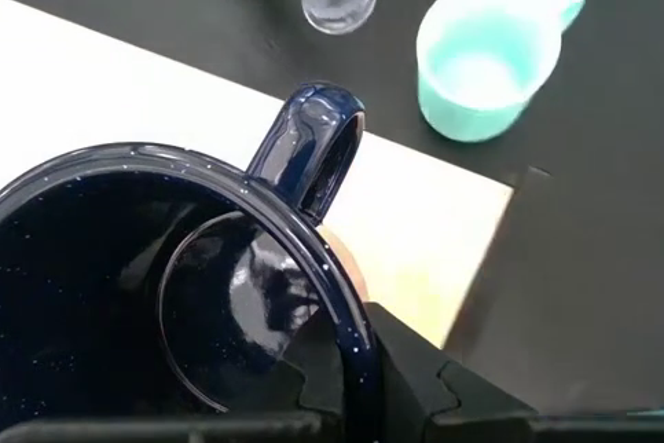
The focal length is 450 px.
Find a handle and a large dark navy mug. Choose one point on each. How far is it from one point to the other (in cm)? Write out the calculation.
Handle: at (303, 157), depth ≈ 10.8 cm
Large dark navy mug: at (140, 270), depth ≈ 14.7 cm
Difference in the image plane ≈ 6.2 cm
Depth difference = 14.7 − 10.8 = 3.9 cm
Distance = √(difference in the image plane² + depth difference²) = √(6.2² + 3.9²) = 7.3 cm
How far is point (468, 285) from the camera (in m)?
0.228
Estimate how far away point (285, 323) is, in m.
0.143
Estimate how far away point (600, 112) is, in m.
0.359
